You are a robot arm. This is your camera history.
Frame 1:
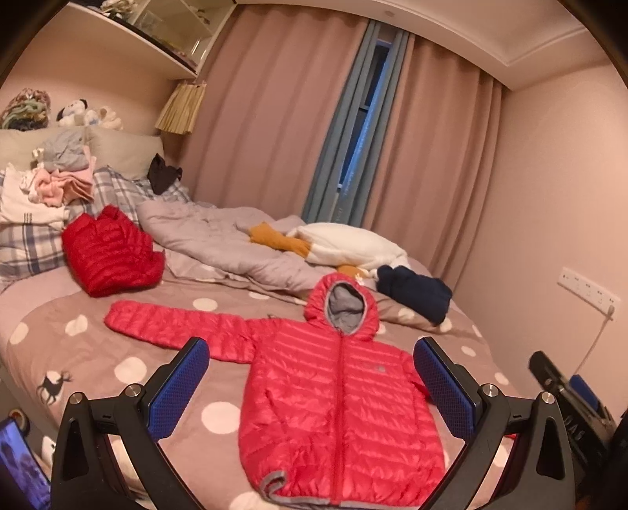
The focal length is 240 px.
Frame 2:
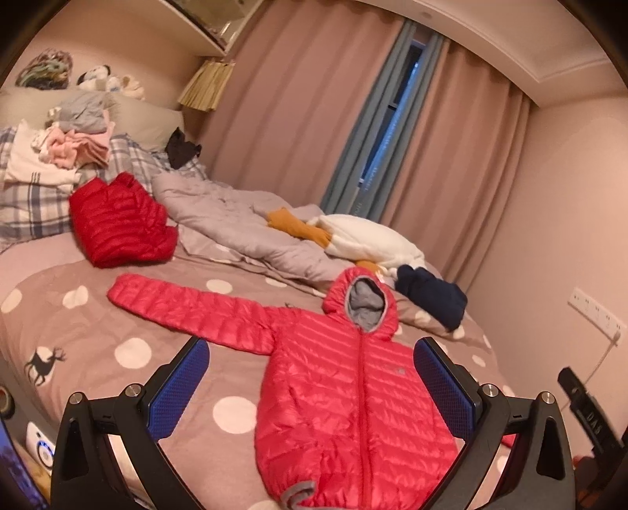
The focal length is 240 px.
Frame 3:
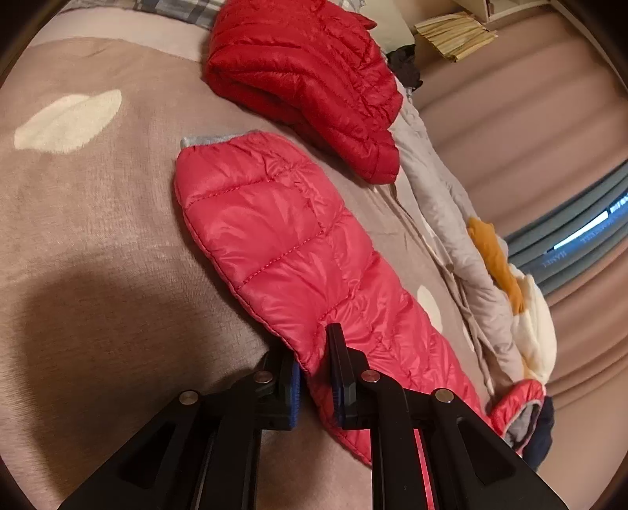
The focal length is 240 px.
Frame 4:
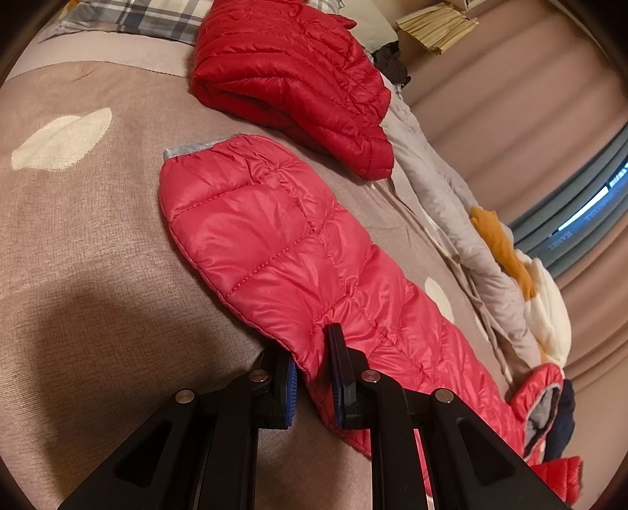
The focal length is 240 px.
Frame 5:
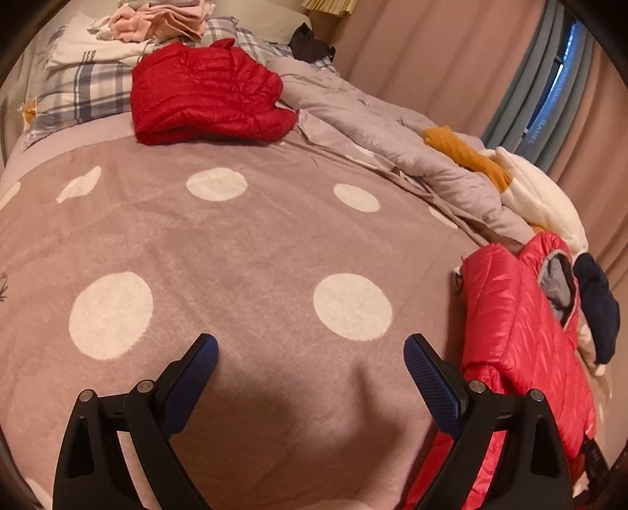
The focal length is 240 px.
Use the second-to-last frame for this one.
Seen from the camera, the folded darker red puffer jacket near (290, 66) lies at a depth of 0.142m.
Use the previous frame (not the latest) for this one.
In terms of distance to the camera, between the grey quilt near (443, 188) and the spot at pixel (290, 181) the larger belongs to the grey quilt near (443, 188).
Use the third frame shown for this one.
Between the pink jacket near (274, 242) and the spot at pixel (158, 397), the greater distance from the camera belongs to the pink jacket near (274, 242).
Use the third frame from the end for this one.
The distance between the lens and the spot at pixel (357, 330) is 0.123m.
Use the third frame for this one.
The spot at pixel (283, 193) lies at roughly 0.107m from the camera.
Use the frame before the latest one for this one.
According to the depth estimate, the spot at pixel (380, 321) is 0.126m from the camera.
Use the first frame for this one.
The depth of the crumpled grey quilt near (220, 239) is 0.924m.
